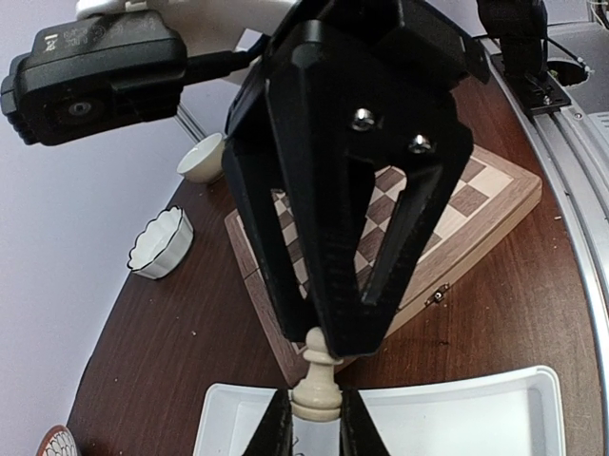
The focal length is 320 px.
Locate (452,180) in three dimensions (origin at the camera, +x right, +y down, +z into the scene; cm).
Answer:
(4.4, -1.8, 9.4)

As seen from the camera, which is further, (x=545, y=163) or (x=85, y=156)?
(x=85, y=156)

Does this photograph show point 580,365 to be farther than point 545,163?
No

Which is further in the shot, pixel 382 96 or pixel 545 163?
pixel 545 163

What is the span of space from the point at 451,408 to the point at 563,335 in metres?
0.099

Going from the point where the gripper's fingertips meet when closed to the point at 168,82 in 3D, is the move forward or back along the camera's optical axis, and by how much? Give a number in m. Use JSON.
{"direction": "back", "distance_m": 0.018}

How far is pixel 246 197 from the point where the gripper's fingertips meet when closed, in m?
0.075

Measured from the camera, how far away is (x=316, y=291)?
0.079m

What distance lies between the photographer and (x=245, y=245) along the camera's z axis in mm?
387

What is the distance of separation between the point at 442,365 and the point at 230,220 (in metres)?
0.334

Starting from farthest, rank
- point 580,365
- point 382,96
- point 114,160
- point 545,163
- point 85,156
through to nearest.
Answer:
point 114,160 > point 85,156 > point 545,163 > point 580,365 > point 382,96

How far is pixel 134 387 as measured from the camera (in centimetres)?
36.1

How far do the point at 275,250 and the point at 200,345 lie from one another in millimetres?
295

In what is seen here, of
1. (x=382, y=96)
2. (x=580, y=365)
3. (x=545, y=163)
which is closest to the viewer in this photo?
(x=382, y=96)

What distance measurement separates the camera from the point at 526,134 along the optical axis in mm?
306

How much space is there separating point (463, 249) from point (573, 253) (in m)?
0.101

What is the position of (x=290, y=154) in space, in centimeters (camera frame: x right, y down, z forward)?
(-0.6, -2.0, 7.5)

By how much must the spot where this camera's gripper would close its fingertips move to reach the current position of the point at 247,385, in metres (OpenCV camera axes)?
(-0.066, 0.092, 0.194)

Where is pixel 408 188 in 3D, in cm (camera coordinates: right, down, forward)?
(3.1, -1.6, 10.0)

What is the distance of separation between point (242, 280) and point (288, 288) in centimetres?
28.8

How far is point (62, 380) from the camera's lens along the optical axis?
16.62 inches

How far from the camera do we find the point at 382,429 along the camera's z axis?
0.662ft

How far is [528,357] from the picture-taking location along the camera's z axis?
0.602 ft

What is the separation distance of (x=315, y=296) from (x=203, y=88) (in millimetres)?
815

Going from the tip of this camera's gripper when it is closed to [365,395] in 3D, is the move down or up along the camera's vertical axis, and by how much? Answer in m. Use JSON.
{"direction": "down", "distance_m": 0.051}

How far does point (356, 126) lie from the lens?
7.7cm

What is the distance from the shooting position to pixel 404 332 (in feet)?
0.813
